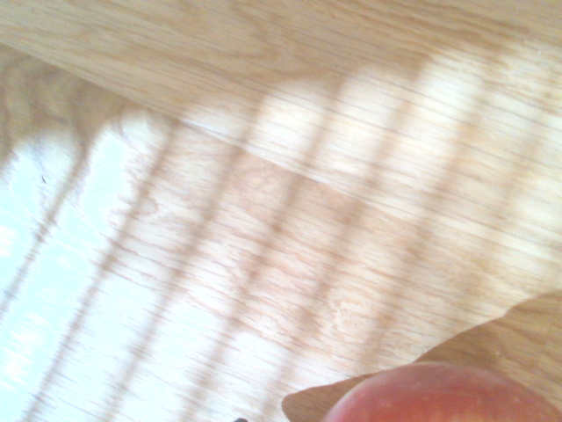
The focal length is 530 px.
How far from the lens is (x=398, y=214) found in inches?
6.96

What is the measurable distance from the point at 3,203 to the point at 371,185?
0.399 feet

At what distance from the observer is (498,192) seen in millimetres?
178

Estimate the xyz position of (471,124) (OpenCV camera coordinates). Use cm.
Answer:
(6.3, -2.7, 18.0)

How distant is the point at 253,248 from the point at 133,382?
0.188ft

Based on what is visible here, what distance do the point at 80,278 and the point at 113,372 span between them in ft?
0.106

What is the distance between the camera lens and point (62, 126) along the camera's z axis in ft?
0.592

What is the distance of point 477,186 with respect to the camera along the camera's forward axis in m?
0.178

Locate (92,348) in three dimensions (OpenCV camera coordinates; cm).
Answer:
(-6.1, 4.6, 17.3)

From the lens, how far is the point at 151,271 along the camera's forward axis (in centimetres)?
17.5

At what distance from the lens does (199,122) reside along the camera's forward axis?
0.180 meters

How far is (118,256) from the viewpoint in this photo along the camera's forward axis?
17.6 centimetres

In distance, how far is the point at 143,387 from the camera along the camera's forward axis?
17.2 cm

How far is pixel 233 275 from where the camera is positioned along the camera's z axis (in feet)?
0.574

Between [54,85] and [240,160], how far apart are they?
0.222ft

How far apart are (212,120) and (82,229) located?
56mm

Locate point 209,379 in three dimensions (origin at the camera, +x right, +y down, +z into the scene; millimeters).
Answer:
(-23, 56, 172)

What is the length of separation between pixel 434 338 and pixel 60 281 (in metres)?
0.123
